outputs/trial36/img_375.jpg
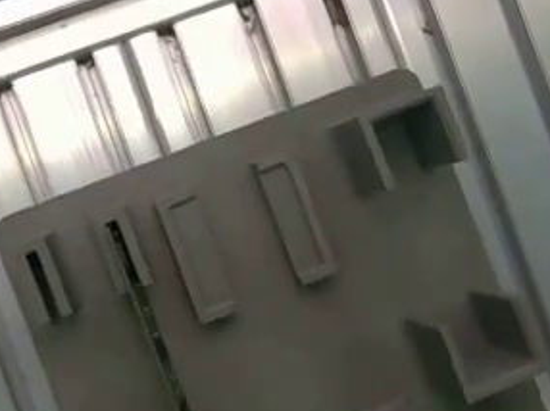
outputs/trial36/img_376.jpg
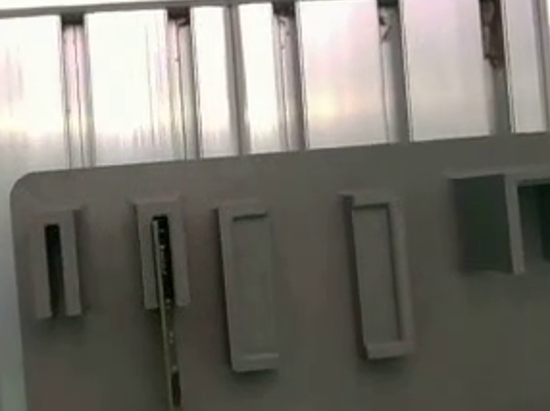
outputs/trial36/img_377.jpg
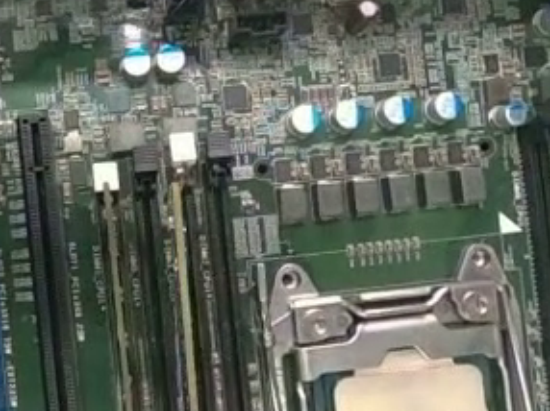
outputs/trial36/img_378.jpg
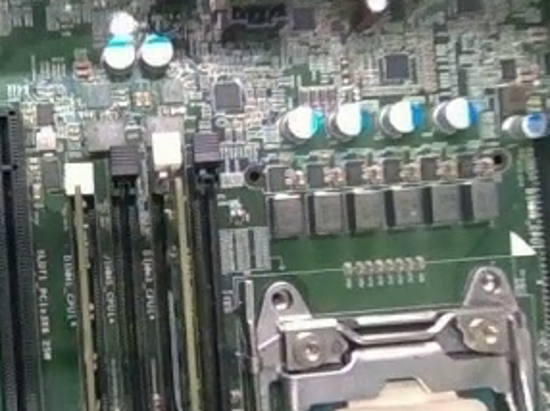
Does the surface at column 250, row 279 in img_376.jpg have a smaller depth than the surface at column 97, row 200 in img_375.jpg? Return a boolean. True
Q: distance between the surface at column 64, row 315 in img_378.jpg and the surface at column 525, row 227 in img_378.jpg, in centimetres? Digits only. 12.4
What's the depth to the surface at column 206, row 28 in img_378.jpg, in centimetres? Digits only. 19.8
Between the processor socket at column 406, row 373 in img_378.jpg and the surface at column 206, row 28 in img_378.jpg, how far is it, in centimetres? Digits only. 10.3
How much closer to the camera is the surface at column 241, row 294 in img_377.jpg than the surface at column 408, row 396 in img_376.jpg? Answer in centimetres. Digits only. 6.9
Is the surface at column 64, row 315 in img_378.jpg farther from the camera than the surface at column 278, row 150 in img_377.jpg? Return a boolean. False
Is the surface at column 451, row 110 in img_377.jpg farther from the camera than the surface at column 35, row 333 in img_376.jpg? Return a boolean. False
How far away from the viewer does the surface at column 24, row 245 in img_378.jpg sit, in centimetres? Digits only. 18.5
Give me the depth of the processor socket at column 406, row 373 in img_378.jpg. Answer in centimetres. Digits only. 20.2
